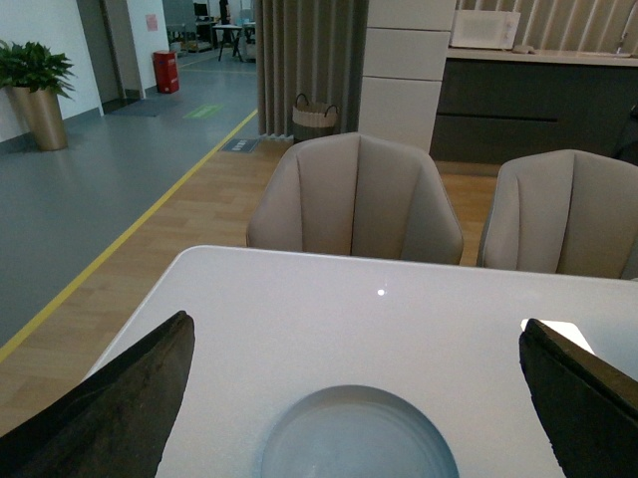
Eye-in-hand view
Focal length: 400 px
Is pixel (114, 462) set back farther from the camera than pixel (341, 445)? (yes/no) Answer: no
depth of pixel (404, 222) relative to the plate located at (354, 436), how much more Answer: approximately 0.456 m
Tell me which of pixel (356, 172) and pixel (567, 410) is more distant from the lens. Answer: pixel (356, 172)
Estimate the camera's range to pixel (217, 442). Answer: approximately 0.448 m
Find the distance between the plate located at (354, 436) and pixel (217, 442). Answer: approximately 0.155 m
